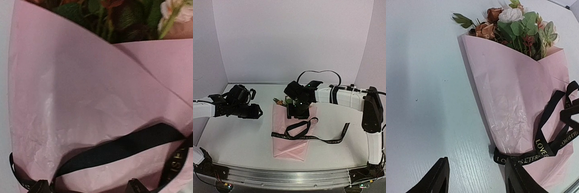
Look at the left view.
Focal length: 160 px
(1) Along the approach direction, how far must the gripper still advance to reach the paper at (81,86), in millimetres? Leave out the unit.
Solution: 81
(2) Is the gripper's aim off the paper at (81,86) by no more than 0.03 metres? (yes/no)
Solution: no
